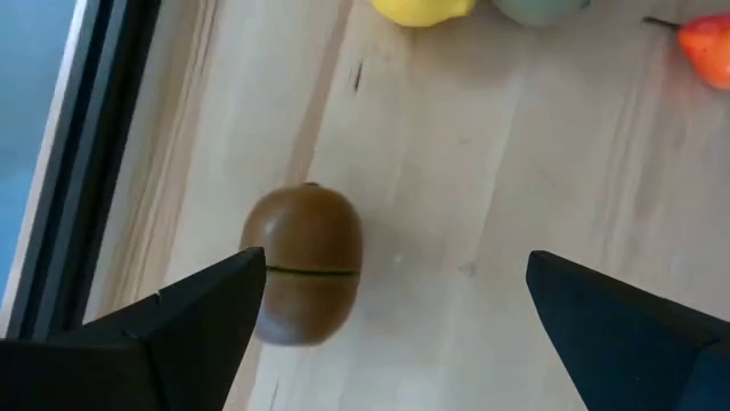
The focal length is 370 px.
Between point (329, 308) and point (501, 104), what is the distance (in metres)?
0.12

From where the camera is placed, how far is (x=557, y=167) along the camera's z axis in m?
0.17

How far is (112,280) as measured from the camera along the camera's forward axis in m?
0.19

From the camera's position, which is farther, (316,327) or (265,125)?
(265,125)

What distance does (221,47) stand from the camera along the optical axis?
0.598ft

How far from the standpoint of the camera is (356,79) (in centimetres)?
17.7

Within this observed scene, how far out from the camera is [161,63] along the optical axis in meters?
0.18

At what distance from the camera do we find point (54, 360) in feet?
0.14

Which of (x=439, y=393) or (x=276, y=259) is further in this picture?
(x=439, y=393)

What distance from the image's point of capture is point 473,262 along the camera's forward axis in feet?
0.57

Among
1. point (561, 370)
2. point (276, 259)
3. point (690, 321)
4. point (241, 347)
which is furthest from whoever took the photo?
point (561, 370)

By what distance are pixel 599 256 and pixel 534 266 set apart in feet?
0.29

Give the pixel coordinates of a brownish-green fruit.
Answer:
(303, 265)

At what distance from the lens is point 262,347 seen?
0.18 meters

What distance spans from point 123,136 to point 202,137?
0.04 metres

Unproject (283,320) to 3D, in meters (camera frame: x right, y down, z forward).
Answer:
(-0.030, 0.040, 0.132)

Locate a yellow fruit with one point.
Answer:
(422, 9)

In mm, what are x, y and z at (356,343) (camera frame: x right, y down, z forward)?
(-5, 65, 177)

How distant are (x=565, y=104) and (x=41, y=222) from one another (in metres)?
0.25
